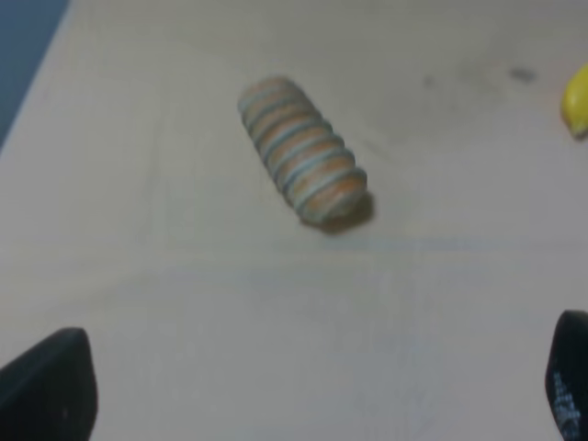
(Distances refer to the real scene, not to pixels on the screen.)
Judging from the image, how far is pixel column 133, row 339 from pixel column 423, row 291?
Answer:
198 mm
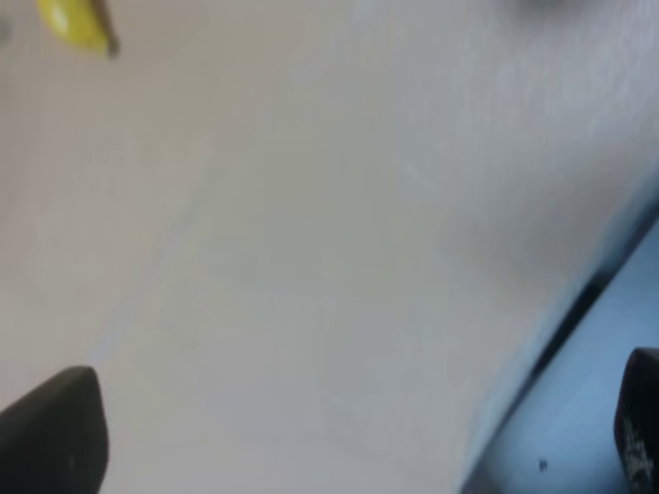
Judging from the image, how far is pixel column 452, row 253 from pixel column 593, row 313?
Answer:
97 mm
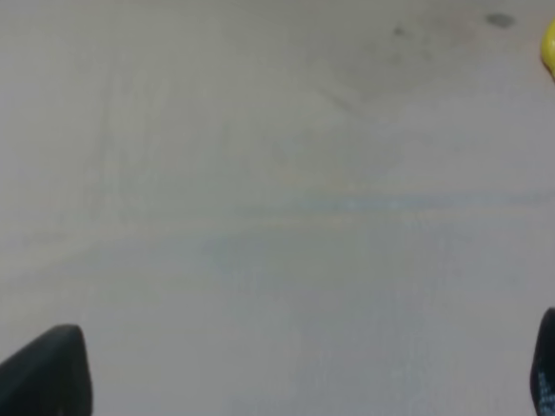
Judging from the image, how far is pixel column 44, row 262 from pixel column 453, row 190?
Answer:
275 mm
